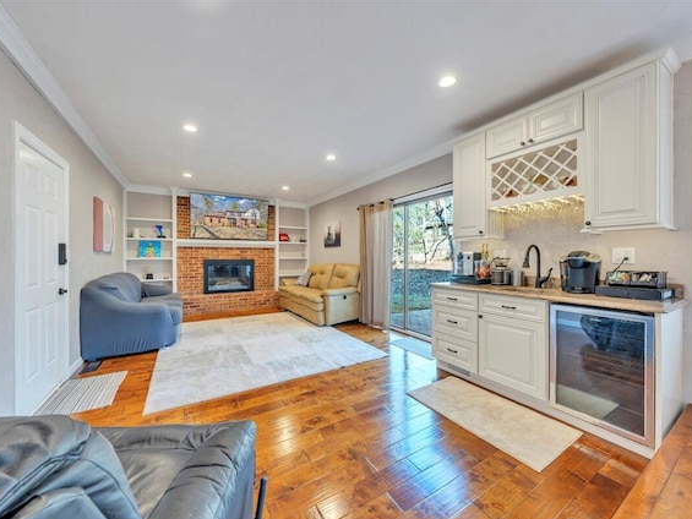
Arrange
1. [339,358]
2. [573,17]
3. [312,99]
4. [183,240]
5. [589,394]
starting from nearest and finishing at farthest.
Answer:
1. [573,17]
2. [589,394]
3. [312,99]
4. [339,358]
5. [183,240]

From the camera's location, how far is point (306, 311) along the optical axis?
5.25 metres

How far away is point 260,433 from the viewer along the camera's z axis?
1.98m

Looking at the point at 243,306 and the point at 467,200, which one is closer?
the point at 467,200

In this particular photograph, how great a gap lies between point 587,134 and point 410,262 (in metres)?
2.69

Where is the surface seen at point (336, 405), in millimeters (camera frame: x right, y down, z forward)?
(-83, 1172, 2362)

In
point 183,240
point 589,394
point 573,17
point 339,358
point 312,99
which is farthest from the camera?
point 183,240

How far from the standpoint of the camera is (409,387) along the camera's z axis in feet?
8.80

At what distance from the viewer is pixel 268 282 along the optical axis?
6.77 m

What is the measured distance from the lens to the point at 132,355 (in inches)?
135

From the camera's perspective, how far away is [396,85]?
7.83ft

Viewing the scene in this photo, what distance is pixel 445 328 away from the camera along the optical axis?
2.96 m

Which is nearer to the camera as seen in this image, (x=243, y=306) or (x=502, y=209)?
(x=502, y=209)

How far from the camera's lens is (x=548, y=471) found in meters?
1.68

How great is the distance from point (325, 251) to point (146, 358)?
3.88 meters

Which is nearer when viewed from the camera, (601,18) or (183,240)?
(601,18)

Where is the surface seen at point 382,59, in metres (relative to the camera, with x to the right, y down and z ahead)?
(0.25, -1.39, 2.08)

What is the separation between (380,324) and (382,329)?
139 millimetres

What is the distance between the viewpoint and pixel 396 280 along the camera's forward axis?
4.79 meters

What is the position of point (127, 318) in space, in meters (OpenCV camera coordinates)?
(-2.56, 0.70, 3.39)

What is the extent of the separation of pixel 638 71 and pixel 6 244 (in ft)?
13.6

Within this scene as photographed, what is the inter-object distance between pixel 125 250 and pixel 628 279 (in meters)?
6.88

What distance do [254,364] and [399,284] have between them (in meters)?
2.52
